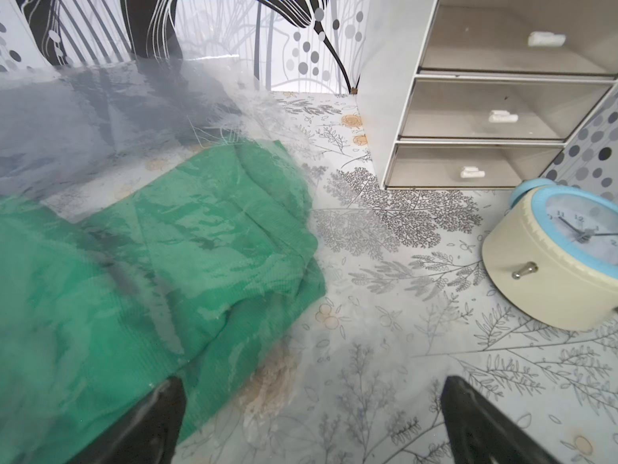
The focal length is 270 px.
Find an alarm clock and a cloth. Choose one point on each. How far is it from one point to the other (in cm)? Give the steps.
Alarm clock: at (574, 261), depth ≈ 15.4 cm
Cloth: at (132, 297), depth ≈ 15.6 cm
Offset across the image ≈ 25.7 cm
Depth offset = 15.6 - 15.4 = 0.2 cm
Distance = √(offset across the image² + depth offset²) = √(25.7² + 0.2²) = 25.7 cm
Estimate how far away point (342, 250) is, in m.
0.216
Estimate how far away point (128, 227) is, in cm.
19.2
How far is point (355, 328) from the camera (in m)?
0.179
